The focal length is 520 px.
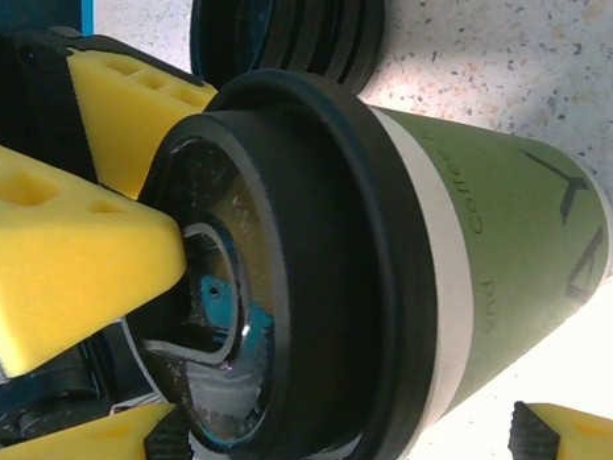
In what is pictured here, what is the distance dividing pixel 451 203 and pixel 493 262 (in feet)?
0.05

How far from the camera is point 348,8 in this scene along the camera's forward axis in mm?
196

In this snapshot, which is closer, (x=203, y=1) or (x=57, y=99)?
(x=57, y=99)

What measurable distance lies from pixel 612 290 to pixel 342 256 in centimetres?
12.1

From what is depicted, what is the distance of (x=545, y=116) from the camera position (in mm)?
171

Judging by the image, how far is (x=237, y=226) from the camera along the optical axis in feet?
0.32

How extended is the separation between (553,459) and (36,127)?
0.16m

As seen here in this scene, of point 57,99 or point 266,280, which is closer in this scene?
point 266,280

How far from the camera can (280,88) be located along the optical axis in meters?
0.10

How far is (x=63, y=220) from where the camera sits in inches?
3.75

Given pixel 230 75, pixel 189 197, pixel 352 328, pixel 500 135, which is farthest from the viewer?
pixel 230 75

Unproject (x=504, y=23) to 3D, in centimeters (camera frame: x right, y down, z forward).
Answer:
(7.0, -7.4, 18.0)

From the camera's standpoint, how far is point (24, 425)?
335mm

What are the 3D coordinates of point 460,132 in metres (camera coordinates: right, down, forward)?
(0.037, -0.024, 0.124)

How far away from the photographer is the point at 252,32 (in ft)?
0.77

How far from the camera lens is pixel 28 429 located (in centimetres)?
33.6

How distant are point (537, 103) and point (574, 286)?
0.07m

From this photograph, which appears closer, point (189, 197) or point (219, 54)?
point (189, 197)

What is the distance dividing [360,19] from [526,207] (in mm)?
120

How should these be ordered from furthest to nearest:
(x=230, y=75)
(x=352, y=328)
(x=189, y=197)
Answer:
1. (x=230, y=75)
2. (x=189, y=197)
3. (x=352, y=328)

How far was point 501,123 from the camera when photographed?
0.18 meters

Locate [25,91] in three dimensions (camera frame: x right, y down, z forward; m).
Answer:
(-0.084, -0.041, 0.159)

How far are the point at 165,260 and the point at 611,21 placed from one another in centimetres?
14.7
